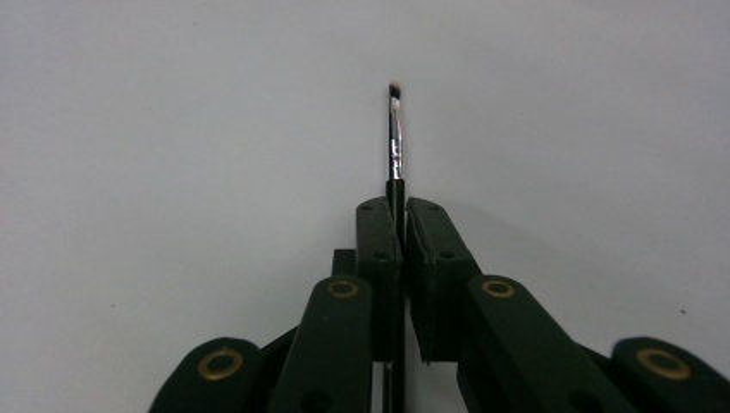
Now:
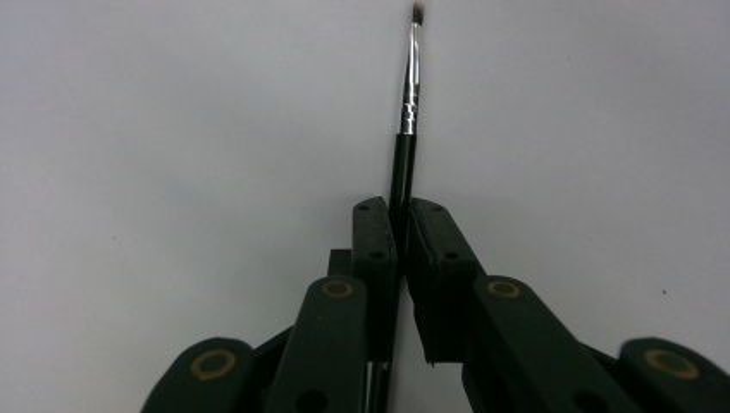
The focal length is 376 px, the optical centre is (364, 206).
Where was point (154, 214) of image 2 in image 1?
[150, 276]
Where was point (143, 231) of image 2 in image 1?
[138, 295]
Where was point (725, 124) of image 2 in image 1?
[668, 148]
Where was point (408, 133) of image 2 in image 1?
[396, 178]
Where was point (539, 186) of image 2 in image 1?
[522, 215]
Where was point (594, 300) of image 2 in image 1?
[610, 325]
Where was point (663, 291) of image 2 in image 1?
[678, 308]
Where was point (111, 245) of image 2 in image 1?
[101, 313]
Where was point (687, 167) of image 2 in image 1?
[652, 186]
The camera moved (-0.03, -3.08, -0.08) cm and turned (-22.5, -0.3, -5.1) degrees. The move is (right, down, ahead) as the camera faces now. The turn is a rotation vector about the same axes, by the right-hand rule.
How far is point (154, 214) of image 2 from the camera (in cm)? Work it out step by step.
Match in image 1: (150, 276)
Lens distortion: small
Corrected for the turn = (150, 276) rotated by (22.5, 0.3, 5.1) degrees = (151, 107)
Parallax in y = 107 - 214 = -107 px
Pixels from centre = 107 - 206 = -99 px
Depth = (focal length * move down - pixels from centre * move ahead) / parallax = (376 * (-3.08) - (-99) * (-0.08)) / (-107) = (-1158.08 - 7.92) / (-107) = -1166 / (-107) = 10.9 cm
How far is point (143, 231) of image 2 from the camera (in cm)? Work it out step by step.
Match in image 1: (138, 295)
Lens distortion: small
Corrected for the turn = (138, 295) rotated by (22.5, 0.3, 5.1) degrees = (141, 125)
Parallax in y = 125 - 231 = -106 px
Pixels from centre = 125 - 206 = -81 px
Depth = (focal length * move down - pixels from centre * move ahead) / parallax = (376 * (-3.08) - (-81) * (-0.08)) / (-106) = (-1158.08 - 6.48) / (-106) = -1164.56 / (-106) = 11.0 cm
